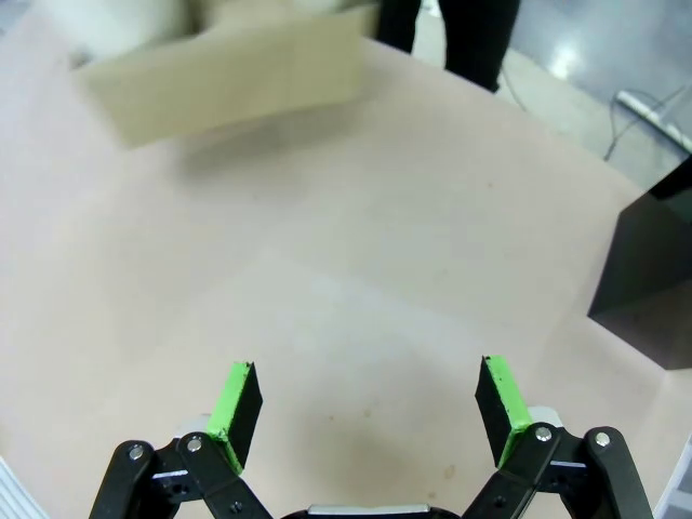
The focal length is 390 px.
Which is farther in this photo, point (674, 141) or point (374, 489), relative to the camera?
point (674, 141)

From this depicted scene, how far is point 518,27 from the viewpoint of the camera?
141.8 cm

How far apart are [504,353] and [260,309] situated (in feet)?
0.627

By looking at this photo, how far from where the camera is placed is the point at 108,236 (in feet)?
1.062

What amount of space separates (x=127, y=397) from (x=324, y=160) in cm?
26.5

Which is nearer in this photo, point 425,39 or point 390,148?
point 390,148

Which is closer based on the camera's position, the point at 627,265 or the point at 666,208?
the point at 666,208

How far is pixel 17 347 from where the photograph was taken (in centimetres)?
30.2

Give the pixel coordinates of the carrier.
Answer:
(233, 76)

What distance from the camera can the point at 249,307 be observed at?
0.300 meters

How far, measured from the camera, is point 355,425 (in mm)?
274

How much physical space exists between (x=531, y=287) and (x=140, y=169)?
368mm

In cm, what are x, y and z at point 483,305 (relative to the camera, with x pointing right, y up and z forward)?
(10.5, -2.9, 29.0)

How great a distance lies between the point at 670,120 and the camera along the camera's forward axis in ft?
4.120

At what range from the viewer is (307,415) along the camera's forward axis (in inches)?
10.92

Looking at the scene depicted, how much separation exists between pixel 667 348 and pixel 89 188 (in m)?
0.550

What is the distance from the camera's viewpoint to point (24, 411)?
0.286 metres

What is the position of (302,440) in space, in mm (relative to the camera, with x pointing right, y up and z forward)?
(-33, -128, 273)
